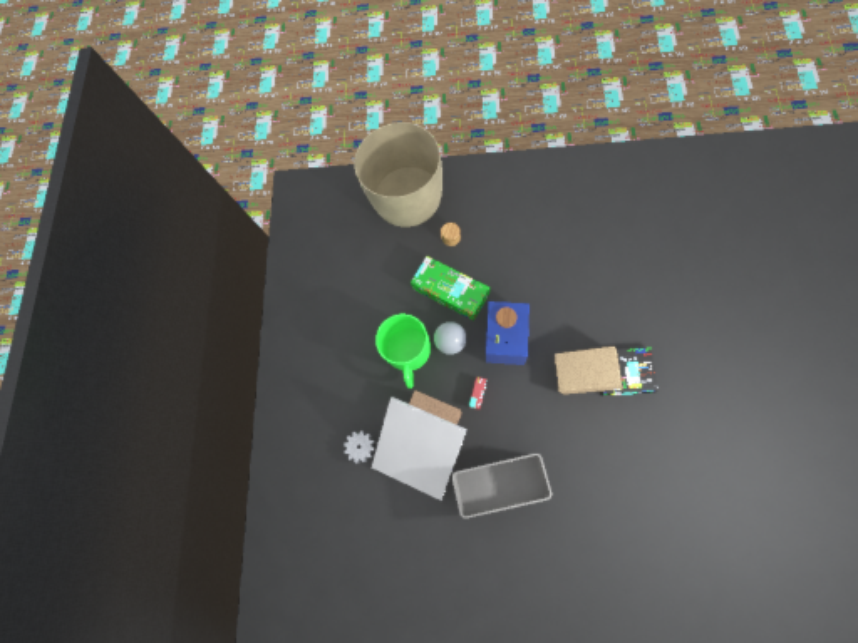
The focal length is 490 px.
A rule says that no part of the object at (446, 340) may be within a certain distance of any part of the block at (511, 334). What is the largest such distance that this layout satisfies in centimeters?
roughly 4 cm
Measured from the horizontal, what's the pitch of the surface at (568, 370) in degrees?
roughly 19°
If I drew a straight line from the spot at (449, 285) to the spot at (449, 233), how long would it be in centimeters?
roughly 11 cm
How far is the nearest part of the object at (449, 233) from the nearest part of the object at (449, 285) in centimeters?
roughly 5 cm
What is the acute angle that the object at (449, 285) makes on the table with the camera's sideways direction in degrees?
roughly 30°
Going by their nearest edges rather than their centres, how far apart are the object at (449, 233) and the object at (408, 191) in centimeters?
roughly 4 cm
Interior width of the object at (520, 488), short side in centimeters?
roughly 6 cm
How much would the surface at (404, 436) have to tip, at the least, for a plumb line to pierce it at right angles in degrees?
roughly 36°
